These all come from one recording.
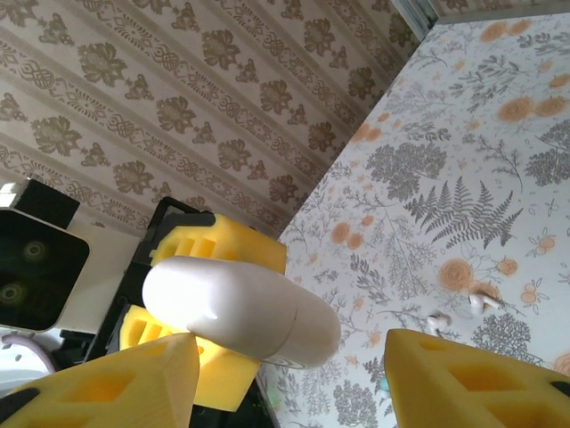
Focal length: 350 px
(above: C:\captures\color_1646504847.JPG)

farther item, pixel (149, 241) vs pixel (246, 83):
pixel (246, 83)
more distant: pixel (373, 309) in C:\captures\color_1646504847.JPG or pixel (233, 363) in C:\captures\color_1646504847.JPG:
pixel (373, 309) in C:\captures\color_1646504847.JPG
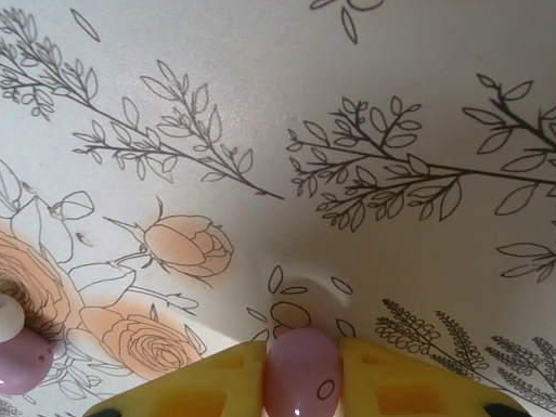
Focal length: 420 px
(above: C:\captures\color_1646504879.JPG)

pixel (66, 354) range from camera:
12.2 cm
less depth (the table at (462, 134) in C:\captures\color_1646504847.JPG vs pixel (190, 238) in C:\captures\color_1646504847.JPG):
pixel (190, 238) in C:\captures\color_1646504847.JPG
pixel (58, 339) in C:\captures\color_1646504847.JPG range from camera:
28.4 cm
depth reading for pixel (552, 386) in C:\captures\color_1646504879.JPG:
8.3 cm
